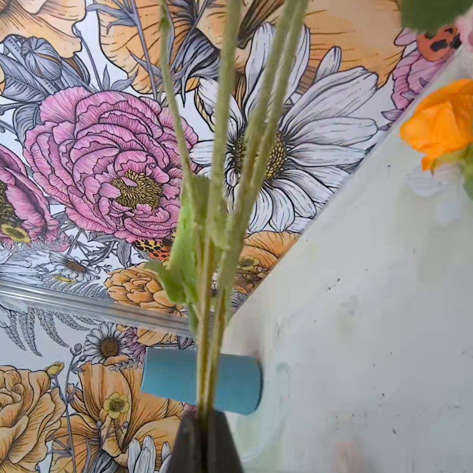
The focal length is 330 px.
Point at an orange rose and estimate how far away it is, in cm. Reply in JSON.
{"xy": [438, 129], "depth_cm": 27.7}
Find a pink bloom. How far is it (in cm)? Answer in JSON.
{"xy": [101, 151], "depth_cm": 52.0}
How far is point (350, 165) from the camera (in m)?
0.492
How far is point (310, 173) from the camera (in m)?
0.510
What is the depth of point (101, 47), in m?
0.395
